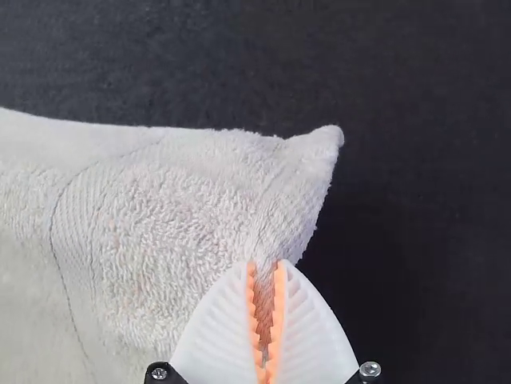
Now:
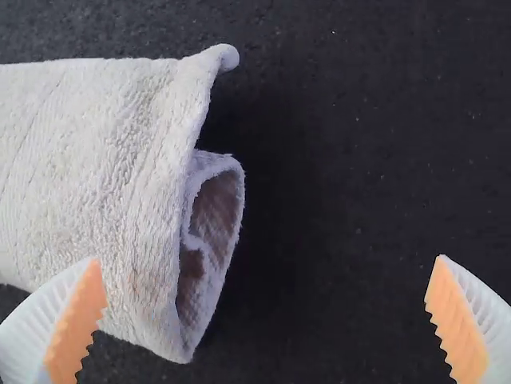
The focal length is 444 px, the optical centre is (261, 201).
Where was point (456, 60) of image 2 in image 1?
out of view
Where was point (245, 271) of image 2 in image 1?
out of view
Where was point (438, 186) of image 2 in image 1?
out of view
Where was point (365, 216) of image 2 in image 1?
out of view
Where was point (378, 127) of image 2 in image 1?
out of view
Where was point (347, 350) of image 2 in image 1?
out of view
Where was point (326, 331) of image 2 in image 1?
out of view
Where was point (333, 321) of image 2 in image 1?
out of view
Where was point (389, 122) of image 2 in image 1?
out of view
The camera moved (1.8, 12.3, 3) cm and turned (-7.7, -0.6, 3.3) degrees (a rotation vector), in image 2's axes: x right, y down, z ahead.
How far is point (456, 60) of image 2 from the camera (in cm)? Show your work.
Same point in image 1: out of view, so can't triangulate
Depth: about 15.0 cm
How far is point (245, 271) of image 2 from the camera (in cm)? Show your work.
Same point in image 1: out of view, so can't triangulate
Depth: about 16.0 cm
